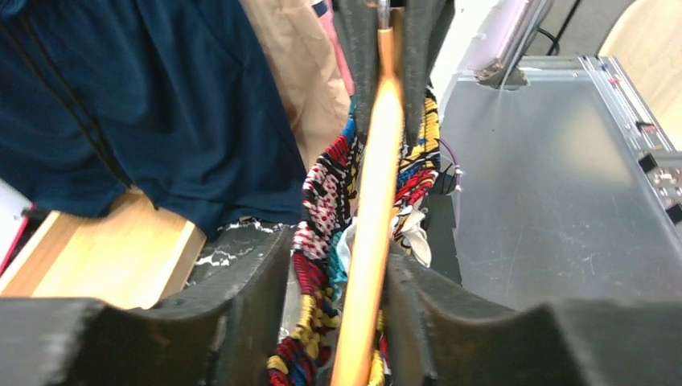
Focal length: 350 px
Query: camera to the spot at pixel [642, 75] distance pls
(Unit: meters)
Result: approx. 1.061 m
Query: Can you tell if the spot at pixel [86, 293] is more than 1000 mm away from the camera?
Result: nope
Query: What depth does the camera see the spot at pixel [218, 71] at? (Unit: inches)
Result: approx. 15.9 in
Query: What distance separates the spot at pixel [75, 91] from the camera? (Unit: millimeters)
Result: approx. 413 mm
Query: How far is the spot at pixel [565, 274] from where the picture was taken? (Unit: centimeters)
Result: approx. 54.8 cm
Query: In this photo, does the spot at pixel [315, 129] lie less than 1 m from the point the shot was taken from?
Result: yep
